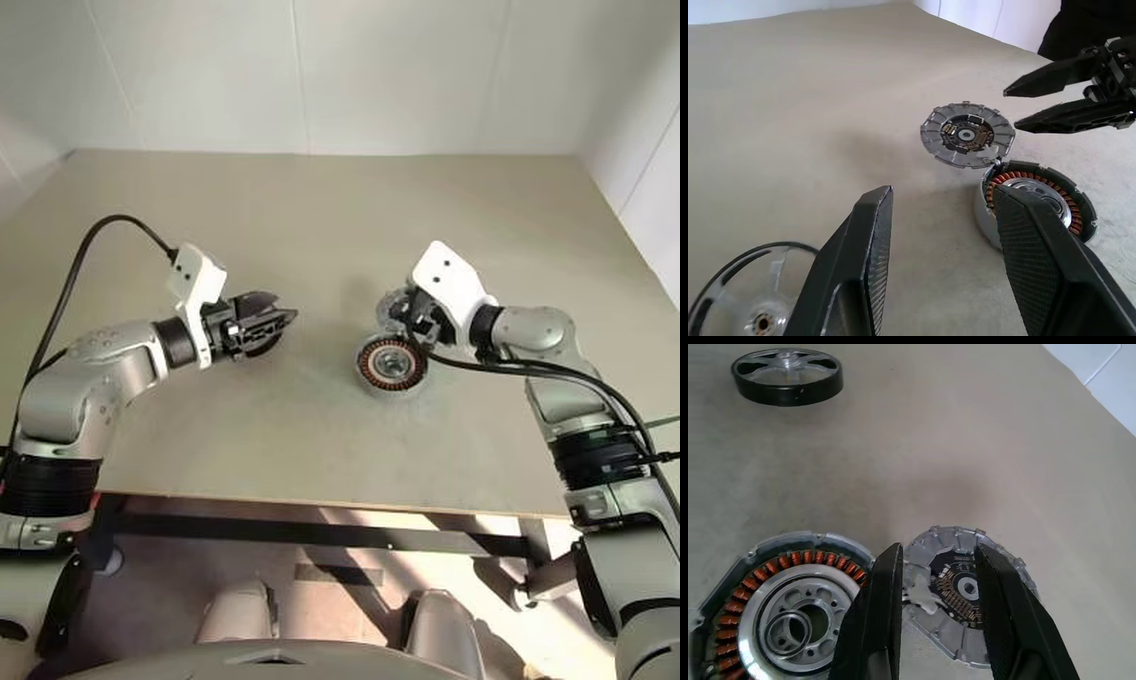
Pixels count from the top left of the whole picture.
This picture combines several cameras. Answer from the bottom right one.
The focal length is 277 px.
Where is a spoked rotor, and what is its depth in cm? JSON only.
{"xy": [786, 376], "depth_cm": 22.6}
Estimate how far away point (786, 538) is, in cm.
13.9
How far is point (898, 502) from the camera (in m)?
0.212
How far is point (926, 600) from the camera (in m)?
0.140
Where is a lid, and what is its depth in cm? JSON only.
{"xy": [969, 610], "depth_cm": 14.7}
